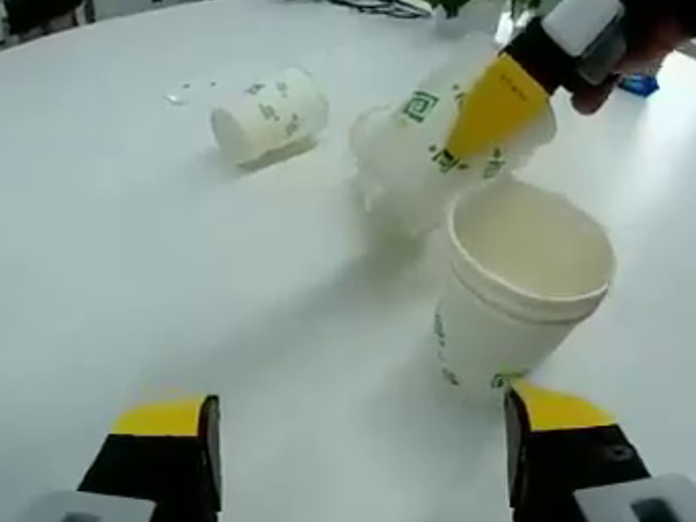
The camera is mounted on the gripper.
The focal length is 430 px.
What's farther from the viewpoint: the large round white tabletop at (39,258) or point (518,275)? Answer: It would be the large round white tabletop at (39,258).
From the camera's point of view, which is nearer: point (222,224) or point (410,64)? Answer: Point (222,224) is nearer.
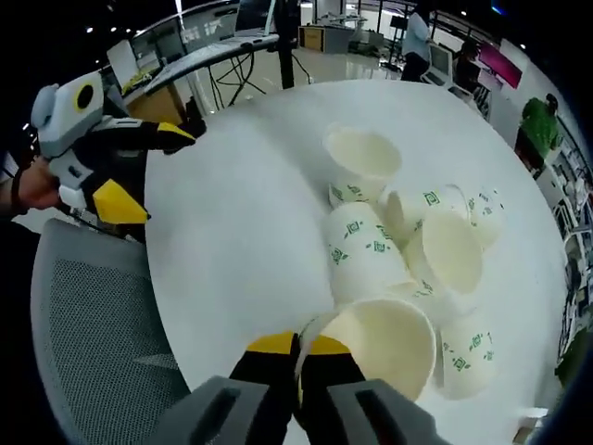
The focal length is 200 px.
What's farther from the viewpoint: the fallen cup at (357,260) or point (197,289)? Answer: It would be point (197,289).
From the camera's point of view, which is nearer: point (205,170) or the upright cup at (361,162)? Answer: The upright cup at (361,162) is nearer.
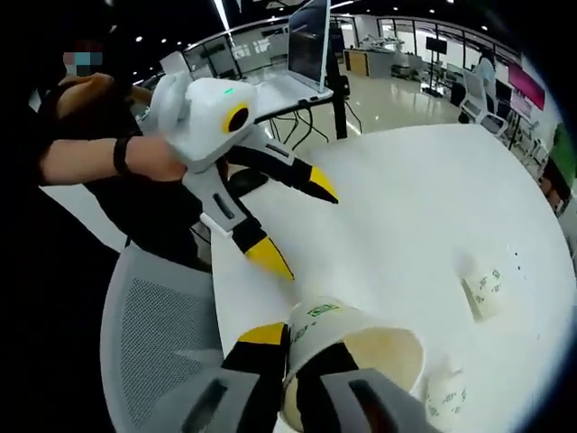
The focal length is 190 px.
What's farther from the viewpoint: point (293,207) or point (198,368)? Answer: It would be point (293,207).
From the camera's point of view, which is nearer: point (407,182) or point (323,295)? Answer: Point (323,295) is nearer.
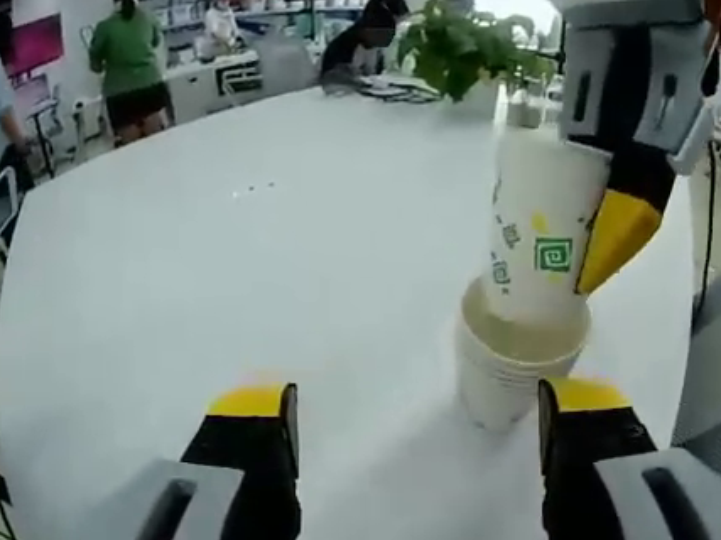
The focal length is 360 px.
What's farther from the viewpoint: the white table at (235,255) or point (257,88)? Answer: It would be point (257,88).
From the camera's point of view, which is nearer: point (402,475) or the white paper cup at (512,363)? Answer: The white paper cup at (512,363) is nearer.
